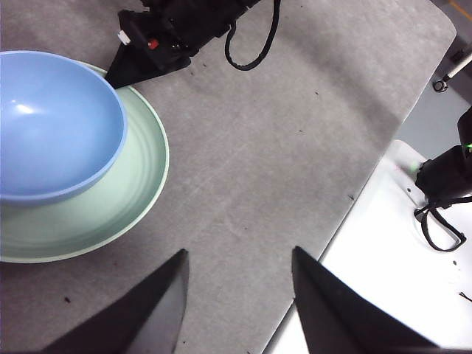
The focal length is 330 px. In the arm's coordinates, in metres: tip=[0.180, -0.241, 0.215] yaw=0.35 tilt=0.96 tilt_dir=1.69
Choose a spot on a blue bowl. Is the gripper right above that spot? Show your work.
Blue bowl: pixel (63, 118)
Going straight down, the gripper lands at: (171, 331)
Offset right in the picture ≈ -0.117 m
Offset up in the picture ≈ 0.159 m
Picture right, in the arm's axes = (cos(yaw), sin(yaw)) = (cos(0.35), sin(0.35)) = (0.939, 0.343)
Picture up, in the arm's axes = (-sin(yaw), cos(yaw)) = (-0.343, 0.939)
Move = offset right × picture right + offset up × picture up = -0.117 × (0.939, 0.343) + 0.159 × (-0.343, 0.939) = (-0.164, 0.109) m
Target = tip + move = (0.180, -0.241) + (-0.164, 0.109) = (0.016, -0.132) m
Distance to move = √((-0.164)² + 0.109²) = 0.197 m
Lined up (within 0.02 m)? 0.197 ≥ 0.02, so no
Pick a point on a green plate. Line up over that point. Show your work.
Green plate: pixel (71, 228)
Going straight down, the gripper lands at: (171, 331)
Offset right in the picture ≈ -0.094 m
Offset up in the picture ≈ 0.076 m
Picture right, in the arm's axes = (cos(yaw), sin(yaw)) = (cos(0.35), sin(0.35)) = (0.939, 0.343)
Picture up, in the arm's axes = (-sin(yaw), cos(yaw)) = (-0.343, 0.939)
Move = offset right × picture right + offset up × picture up = -0.094 × (0.939, 0.343) + 0.076 × (-0.343, 0.939) = (-0.114, 0.039) m
Target = tip + move = (0.180, -0.241) + (-0.114, 0.039) = (0.066, -0.202) m
Distance to move = √((-0.114)² + 0.039²) = 0.120 m
Already lined up (within 0.02 m)? 0.120 ≥ 0.02, so no
